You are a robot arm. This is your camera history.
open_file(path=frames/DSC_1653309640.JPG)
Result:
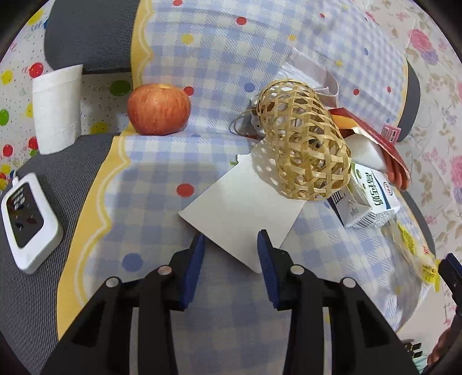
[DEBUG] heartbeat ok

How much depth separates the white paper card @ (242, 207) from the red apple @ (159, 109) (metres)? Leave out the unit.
0.027
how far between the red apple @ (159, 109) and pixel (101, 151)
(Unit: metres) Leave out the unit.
0.083
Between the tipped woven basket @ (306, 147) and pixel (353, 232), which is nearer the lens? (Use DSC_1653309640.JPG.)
tipped woven basket @ (306, 147)
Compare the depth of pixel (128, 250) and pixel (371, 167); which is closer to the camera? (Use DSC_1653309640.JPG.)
pixel (128, 250)
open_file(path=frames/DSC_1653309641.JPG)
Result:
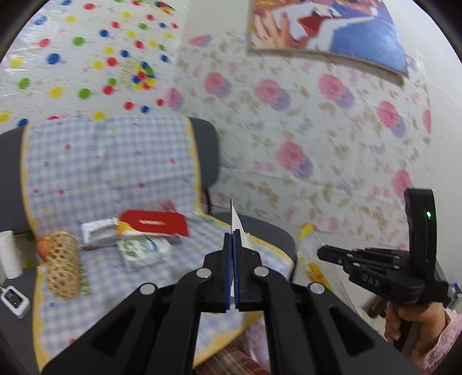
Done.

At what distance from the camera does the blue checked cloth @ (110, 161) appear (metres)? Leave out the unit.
0.399
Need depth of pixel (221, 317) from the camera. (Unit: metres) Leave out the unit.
0.252
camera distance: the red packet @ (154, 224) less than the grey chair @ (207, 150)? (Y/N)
Y.
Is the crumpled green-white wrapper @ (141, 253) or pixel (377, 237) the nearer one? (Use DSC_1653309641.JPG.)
crumpled green-white wrapper @ (141, 253)
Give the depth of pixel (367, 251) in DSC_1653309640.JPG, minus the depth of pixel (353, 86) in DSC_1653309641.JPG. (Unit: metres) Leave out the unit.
-0.318
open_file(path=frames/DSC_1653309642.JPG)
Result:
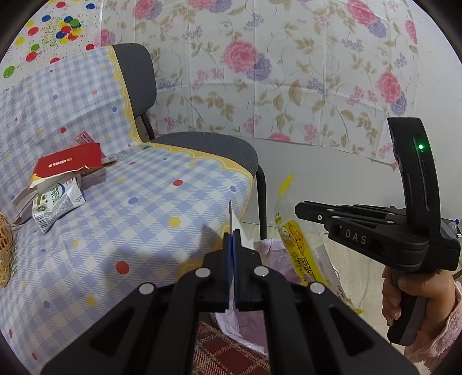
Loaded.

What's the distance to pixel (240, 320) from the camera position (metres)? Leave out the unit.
0.369
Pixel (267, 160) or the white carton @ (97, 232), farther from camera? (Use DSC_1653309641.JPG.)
pixel (267, 160)
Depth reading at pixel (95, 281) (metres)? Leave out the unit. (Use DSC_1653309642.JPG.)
0.135
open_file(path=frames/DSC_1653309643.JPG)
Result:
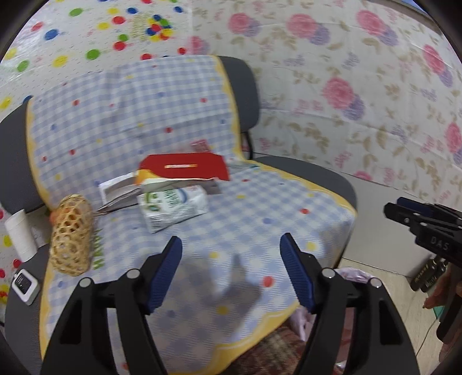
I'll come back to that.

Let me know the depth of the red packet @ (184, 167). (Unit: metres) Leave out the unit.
0.298
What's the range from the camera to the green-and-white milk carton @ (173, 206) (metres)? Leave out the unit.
0.272
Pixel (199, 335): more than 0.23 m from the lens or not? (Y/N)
N.
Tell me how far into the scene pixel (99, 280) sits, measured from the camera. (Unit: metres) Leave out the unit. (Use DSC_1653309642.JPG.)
0.137
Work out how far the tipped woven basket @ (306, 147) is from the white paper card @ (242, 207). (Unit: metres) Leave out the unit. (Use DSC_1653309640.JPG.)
0.069
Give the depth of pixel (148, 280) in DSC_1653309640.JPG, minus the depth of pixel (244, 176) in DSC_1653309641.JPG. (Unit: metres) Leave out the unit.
-0.676
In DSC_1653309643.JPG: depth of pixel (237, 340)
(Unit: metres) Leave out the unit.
0.163
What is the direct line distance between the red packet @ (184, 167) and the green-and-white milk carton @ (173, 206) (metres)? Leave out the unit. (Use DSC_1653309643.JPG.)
0.072
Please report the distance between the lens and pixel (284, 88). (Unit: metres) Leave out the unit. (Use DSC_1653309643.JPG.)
0.529
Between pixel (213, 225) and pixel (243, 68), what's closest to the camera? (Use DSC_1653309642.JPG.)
pixel (213, 225)
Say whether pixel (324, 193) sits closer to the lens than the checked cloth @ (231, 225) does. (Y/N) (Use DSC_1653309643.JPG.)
N.
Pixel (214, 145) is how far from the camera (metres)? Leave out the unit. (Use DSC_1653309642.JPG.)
0.359
